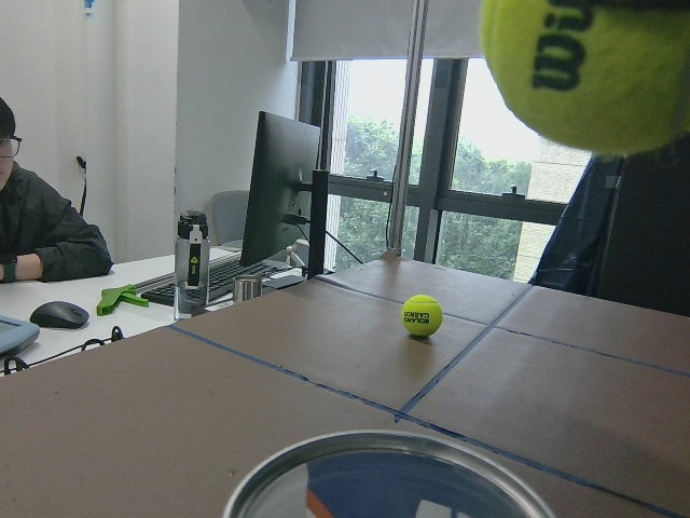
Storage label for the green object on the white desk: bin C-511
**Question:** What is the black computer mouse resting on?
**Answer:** The black mouse is resting on the white desk.

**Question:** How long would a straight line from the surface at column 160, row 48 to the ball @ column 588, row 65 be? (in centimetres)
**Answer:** Somewhere around 242.5 centimeters.

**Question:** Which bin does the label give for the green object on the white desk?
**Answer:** The label says it goes in bin C-511.

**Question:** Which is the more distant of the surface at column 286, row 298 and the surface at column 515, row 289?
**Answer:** I think the surface at column 515, row 289.

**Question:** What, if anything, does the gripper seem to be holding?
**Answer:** It seems to be holding a yellow-green tennis ball, seen at the top right of the view.

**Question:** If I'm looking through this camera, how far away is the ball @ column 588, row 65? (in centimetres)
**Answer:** Approximately 12.2 centimeters.

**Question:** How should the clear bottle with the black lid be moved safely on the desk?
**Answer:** Grip it firmly around the body and keep it upright so that it doesn't tip or spill near the keyboard.

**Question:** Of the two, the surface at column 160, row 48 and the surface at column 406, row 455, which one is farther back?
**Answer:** The surface at column 160, row 48 is more distant.

